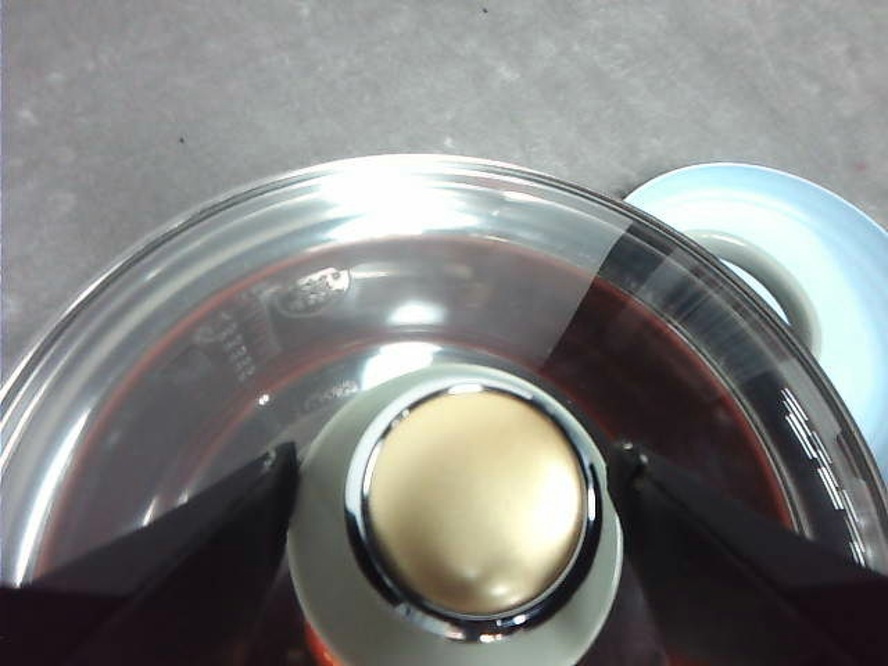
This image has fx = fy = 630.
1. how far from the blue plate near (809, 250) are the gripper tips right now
339 mm
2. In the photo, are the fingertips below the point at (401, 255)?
Yes
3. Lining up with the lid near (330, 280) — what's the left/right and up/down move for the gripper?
Left 41 mm and up 15 mm
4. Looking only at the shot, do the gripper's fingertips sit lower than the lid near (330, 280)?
Yes
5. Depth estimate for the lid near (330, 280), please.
211 mm
